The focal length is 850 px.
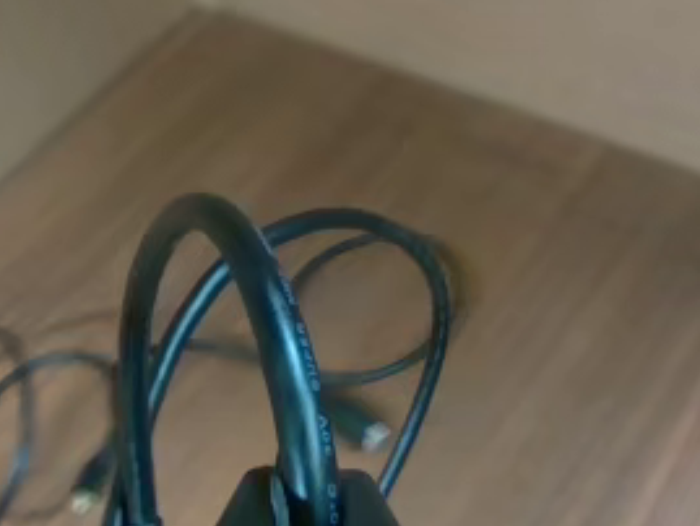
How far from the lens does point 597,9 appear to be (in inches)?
19.38

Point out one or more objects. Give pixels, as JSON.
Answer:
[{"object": "thick black cable", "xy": [266, 321]}]

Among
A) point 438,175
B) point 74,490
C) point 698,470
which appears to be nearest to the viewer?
point 698,470

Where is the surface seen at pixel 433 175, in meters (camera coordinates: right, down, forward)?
(0.057, -0.061, 0.585)

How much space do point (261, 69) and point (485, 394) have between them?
337mm

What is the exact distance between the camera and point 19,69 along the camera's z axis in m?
0.632

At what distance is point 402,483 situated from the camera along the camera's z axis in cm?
46.5

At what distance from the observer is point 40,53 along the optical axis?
640 mm

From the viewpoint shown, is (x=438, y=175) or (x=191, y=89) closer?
(x=438, y=175)

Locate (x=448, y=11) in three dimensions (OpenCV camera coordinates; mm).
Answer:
(67, -171, 566)

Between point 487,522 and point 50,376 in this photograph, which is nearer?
point 487,522

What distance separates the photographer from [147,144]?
2.135ft

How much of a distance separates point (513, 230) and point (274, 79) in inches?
9.55

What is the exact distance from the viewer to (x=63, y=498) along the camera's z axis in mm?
490

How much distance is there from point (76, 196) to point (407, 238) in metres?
0.258

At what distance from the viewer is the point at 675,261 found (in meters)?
0.517

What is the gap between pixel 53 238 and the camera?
2.000ft

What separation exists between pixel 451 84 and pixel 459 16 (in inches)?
2.75
